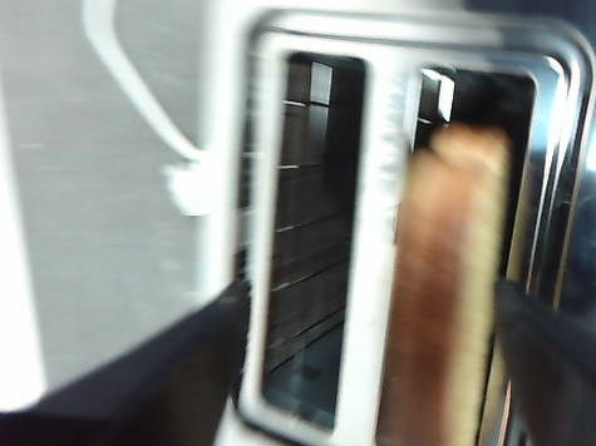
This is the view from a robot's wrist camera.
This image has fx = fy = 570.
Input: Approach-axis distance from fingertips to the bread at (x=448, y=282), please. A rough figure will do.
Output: 47 mm
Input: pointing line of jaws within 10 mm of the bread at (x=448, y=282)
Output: no
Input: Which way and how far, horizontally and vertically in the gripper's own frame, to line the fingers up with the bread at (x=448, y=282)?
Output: right 25 mm and down 24 mm
